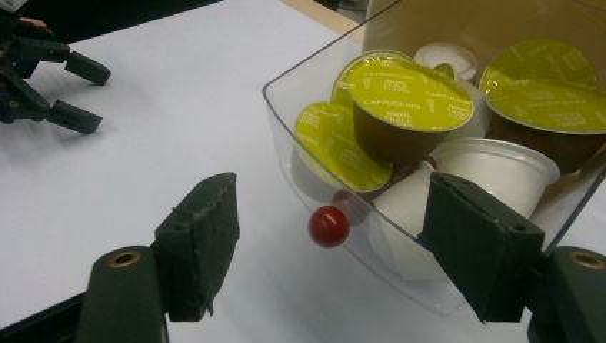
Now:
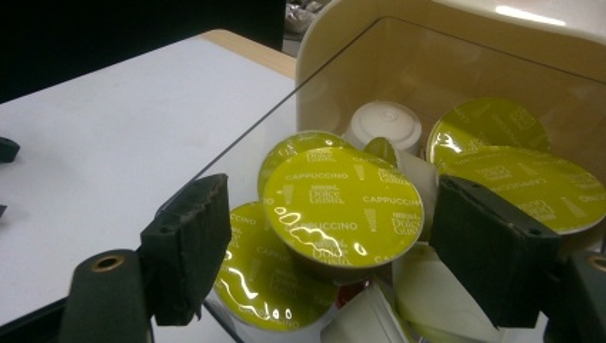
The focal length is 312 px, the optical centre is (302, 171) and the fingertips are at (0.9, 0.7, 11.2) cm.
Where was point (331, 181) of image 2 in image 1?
[401, 79]
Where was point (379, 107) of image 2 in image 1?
[442, 46]
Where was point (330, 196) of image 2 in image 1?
[400, 87]
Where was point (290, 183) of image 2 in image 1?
[368, 77]
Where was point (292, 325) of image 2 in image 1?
[354, 187]
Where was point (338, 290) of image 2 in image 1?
[391, 172]
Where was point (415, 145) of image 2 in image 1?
[470, 79]
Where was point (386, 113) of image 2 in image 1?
[448, 50]
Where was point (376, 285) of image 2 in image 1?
[425, 165]
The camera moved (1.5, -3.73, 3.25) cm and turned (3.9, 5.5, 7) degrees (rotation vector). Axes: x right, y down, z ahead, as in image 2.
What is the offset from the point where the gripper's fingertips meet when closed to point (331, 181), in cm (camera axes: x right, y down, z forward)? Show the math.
Same point in image 1: (401, 79)
Lens distortion: small
With the camera's turn undone = (401, 79) rotated by (-3.9, -5.5, -7) degrees = (357, 94)
Parallax in y = 94 − 181 = -87 px
Pixels from centre = 94 − 171 = -77 px
Depth = (focal length × move down − pixels from centre × move ahead) / parallax = (312 × (-3.73) − (-77) × 3.25) / (-87) = (-1163.76 − (-250.25)) / (-87) = -913.51 / (-87) = 10.5 cm
Right of the camera = (x − centre x) × depth / focal length = (331 − 302) × 10.5 / 312 = 1.0 cm
Down from the camera = (y − centre y) × depth / focal length = (181 − 171) × 10.5 / 312 = 0.3 cm
Offset = (right, down, depth) − fingertips = (1.0, 0.3, 10.5) − (0.9, 0.7, 11.2) = (0.1, -0.4, -0.7) cm
Between the fingers? yes
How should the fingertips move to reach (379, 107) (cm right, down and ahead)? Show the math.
Same point in image 1: (442, 46)
Lens distortion: small
With the camera's turn undone = (442, 46) rotated by (-3.9, -5.5, -7) degrees = (391, 61)
Parallax in y = 61 − 107 = -46 px
Pixels from centre = 61 − 171 = -110 px
Depth = (focal length × move down − pixels from centre × move ahead) / parallax = (312 × (-3.73) − (-110) × 3.25) / (-46) = (-1163.76 − (-357.5)) / (-46) = -806.26 / (-46) = 17.5 cm
Right of the camera = (x − centre x) × depth / focal length = (379 − 302) × 17.5 / 312 = 4.3 cm
Down from the camera = (y − centre y) × depth / focal length = (107 − 171) × 17.5 / 312 = -3.6 cm
Offset = (right, down, depth) − fingertips = (4.3, -3.6, 17.5) − (0.9, 0.7, 11.2) = (3.4, -4.3, 6.3) cm
Between the fingers? no
